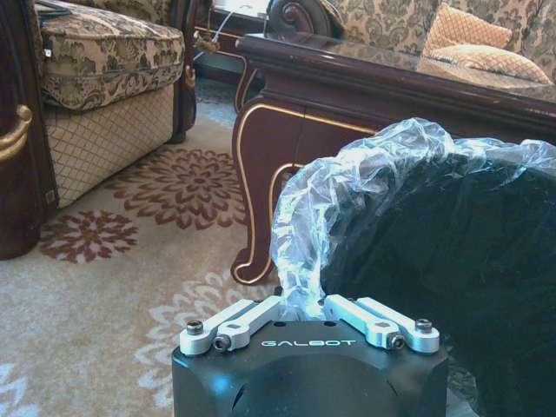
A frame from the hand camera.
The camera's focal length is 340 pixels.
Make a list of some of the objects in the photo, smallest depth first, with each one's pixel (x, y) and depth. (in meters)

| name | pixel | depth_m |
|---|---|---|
| dark wooden coffee table | [320, 95] | 0.559 |
| beige cushion | [99, 57] | 0.729 |
| floral upholstered sofa | [115, 78] | 0.796 |
| beige cushion | [484, 57] | 1.509 |
| beige cushion | [451, 26] | 1.884 |
| floral upholstered sofa | [407, 26] | 1.992 |

